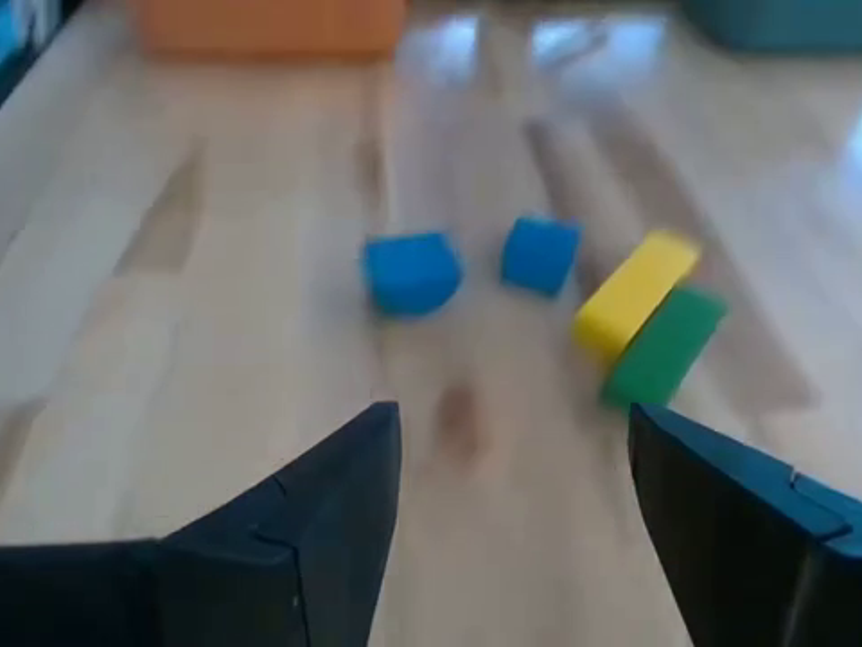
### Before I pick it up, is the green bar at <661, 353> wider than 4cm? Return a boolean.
false

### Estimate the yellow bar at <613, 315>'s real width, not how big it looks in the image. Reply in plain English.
The span of the yellow bar at <613, 315> from edge to edge is 2.3cm.

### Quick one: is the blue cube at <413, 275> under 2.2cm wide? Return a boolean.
false

